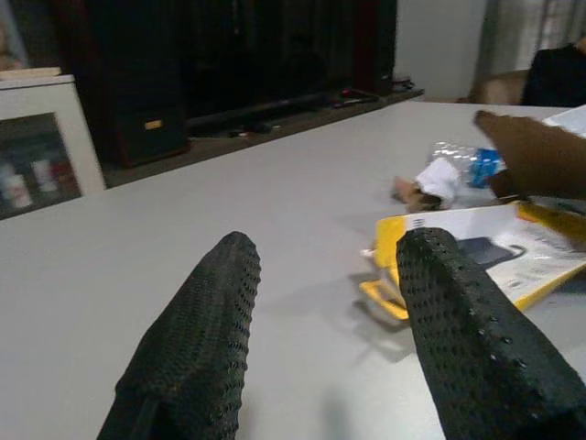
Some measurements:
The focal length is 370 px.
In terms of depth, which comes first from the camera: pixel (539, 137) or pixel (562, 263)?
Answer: pixel (562, 263)
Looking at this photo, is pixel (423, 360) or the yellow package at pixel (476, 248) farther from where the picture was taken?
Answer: yellow package at pixel (476, 248)
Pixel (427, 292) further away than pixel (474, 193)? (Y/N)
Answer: N
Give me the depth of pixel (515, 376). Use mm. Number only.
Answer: 56
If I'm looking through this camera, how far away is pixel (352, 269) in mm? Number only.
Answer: 345
